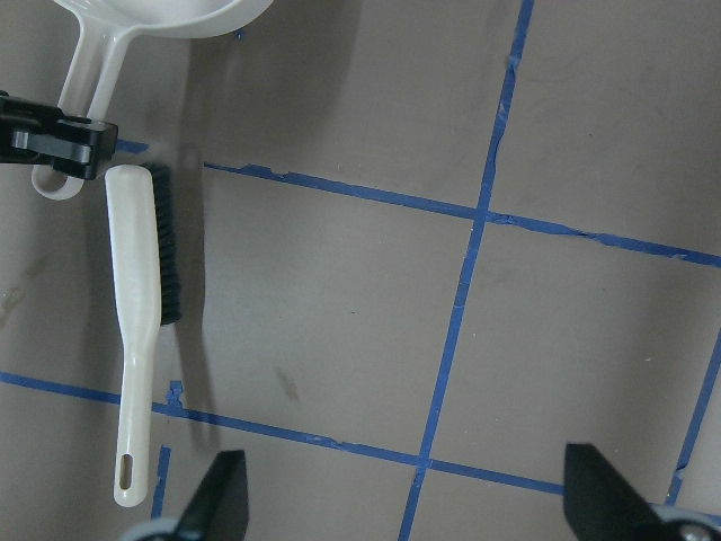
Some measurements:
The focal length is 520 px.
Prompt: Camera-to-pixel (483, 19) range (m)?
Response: That's 0.438m.

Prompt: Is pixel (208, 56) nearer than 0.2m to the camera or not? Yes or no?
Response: No

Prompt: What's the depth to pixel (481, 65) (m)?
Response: It's 0.444m away.

